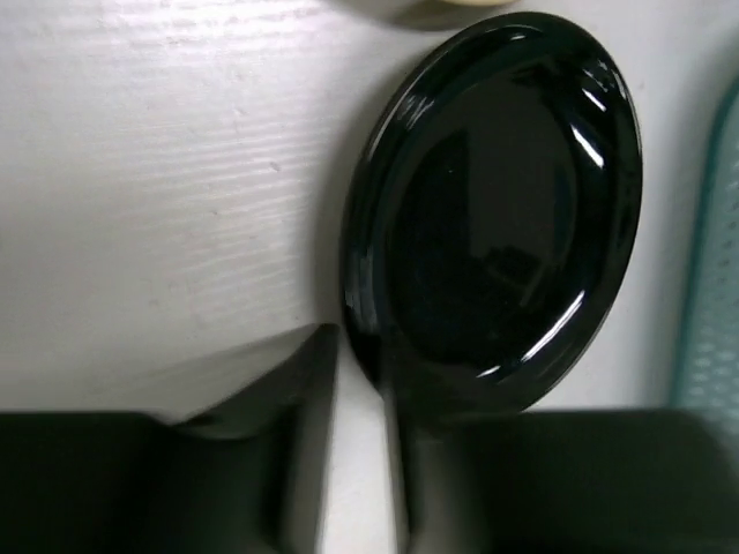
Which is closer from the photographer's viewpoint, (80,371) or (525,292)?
(80,371)

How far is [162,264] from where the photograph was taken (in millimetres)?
117

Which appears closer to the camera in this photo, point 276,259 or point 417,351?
point 276,259

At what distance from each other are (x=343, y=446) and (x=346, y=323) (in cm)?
5.1

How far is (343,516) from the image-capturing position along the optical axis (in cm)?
17.8

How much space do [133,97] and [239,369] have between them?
0.08 meters

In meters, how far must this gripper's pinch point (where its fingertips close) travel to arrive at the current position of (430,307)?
0.03

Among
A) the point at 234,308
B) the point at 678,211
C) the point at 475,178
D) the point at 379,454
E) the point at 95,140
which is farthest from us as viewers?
the point at 678,211

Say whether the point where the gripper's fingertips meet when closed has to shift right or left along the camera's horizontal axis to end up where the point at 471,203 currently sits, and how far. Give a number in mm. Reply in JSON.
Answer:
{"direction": "right", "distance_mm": 41}

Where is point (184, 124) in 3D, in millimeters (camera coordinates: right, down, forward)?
(-47, -39, 111)

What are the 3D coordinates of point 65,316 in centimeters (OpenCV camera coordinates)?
(-7.4, 0.8, 10.8)

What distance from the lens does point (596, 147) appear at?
0.18m

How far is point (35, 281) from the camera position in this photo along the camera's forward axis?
0.10 m

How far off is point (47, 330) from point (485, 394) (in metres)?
0.15

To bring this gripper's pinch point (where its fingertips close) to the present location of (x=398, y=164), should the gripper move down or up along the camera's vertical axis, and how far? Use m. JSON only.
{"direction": "up", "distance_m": 0.053}

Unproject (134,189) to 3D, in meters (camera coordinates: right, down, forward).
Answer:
(-0.058, -0.023, 0.109)

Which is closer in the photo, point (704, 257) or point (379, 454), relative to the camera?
point (379, 454)

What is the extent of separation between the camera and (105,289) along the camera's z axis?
0.11 meters

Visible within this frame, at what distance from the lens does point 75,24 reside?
0.10 meters

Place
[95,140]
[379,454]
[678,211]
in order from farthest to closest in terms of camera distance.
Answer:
[678,211] → [379,454] → [95,140]

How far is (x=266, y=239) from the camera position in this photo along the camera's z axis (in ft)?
0.43

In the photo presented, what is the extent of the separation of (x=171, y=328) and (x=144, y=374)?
0.047 feet

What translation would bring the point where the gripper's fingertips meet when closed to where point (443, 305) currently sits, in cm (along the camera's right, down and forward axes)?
(3.2, -0.8, 1.4)

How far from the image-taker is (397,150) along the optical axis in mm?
139

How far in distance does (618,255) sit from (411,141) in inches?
4.73

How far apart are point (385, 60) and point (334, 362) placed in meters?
0.09

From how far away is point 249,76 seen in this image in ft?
0.38
